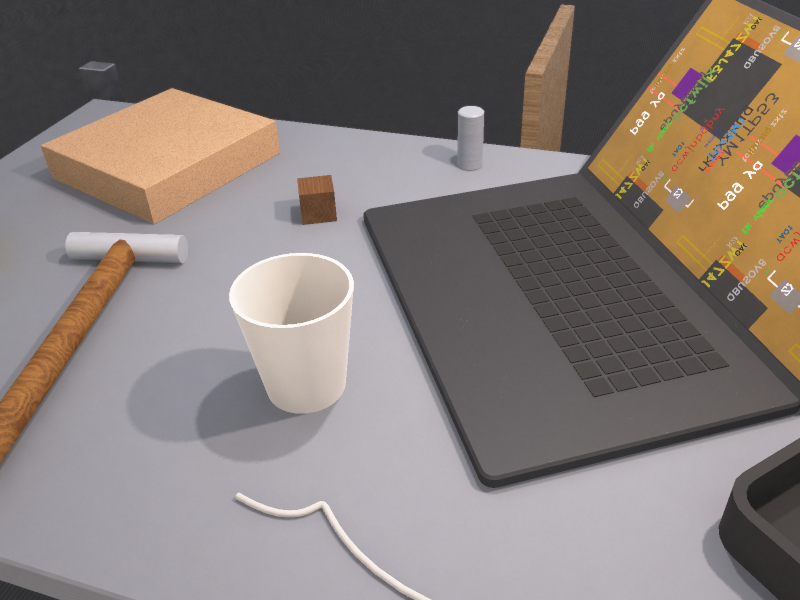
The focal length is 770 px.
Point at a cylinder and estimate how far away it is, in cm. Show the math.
Pixel: (470, 137)
Edges: (469, 170), (471, 106)
Size in pixels = √((471 − 469)² + (170 − 106)²) = 64 px
Actual size ≈ 7.0 cm
Distance = focal length × actual size ÷ size in pixels = 770 × 7.0 ÷ 64 = 84.2 cm
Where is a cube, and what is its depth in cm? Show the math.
Pixel: (317, 199)
Edges: (314, 177), (319, 222)
Size in pixels = √((319 − 314)² + (222 − 177)²) = 45 px
Actual size ≈ 4.6 cm
Distance = focal length × actual size ÷ size in pixels = 770 × 4.6 ÷ 45 = 78.7 cm
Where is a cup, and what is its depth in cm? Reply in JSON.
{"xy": [300, 350], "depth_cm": 51.9}
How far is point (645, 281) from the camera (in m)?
0.663
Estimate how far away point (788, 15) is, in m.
0.654
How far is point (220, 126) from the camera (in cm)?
87.2
